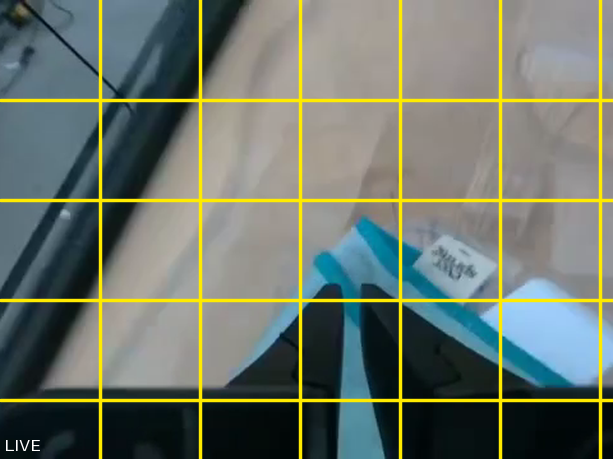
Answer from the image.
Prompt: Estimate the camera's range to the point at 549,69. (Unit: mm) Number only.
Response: 184

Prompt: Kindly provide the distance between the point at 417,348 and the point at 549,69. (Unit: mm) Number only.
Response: 174

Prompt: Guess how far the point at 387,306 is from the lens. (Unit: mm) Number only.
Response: 89

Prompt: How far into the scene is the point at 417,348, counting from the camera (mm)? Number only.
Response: 69

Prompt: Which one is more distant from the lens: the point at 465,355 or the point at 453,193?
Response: point at 453,193

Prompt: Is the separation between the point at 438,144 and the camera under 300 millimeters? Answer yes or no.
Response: Yes.

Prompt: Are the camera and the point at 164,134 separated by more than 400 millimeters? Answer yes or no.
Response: No.

